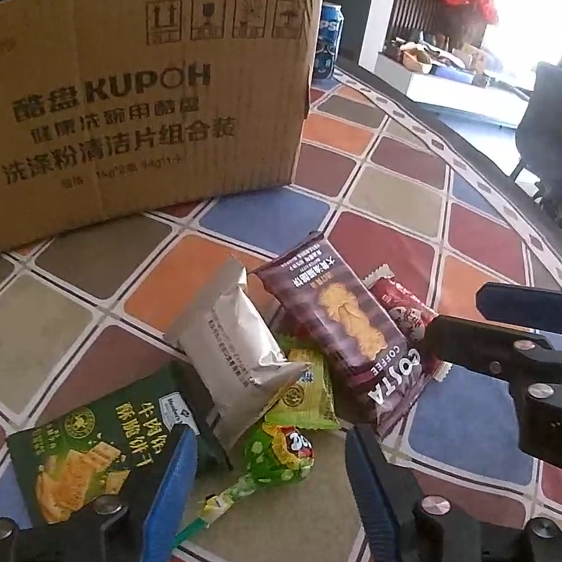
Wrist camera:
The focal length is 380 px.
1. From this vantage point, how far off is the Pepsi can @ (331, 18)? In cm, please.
33.1 cm
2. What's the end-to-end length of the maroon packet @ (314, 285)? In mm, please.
90 mm
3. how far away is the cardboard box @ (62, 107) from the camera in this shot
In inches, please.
5.6 in
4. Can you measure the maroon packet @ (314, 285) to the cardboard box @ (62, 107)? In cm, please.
15.2 cm
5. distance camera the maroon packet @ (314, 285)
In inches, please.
6.5 in
